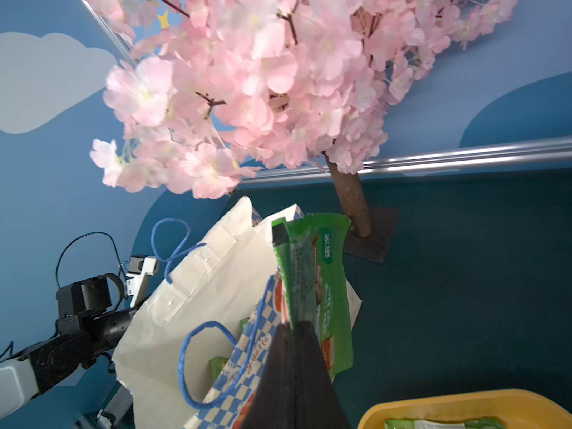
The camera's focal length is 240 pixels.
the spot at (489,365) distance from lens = 36.1 cm
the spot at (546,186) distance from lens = 48.2 cm
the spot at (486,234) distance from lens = 47.8 cm
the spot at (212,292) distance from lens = 42.3 cm
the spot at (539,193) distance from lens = 47.9 cm
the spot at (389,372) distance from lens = 40.6 cm
